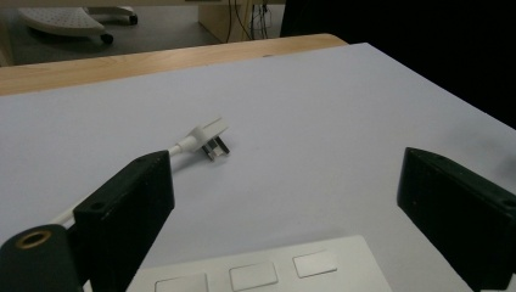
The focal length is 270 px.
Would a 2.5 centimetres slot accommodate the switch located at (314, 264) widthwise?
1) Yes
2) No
1
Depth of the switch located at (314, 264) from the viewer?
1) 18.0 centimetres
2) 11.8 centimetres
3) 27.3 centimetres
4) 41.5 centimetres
1
